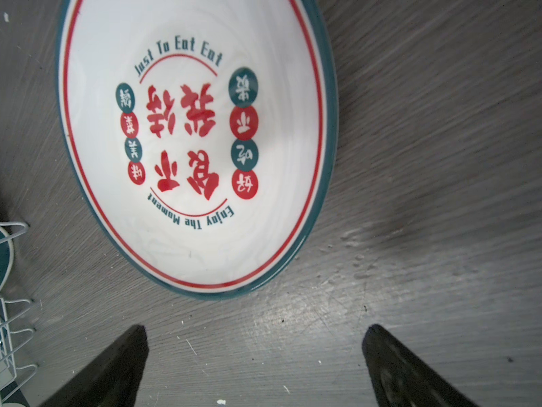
**Answer this for the image: the spot at (78, 55) closer to the camera than the spot at (468, 339)? Reply YES or NO.**
NO

**Answer this for the image: the spot at (208, 360) closer to the camera than the spot at (511, 284)? Reply YES or NO.**
NO

**So how far away from us is the spot at (215, 203) in this picture? Round it.**
0.15 m

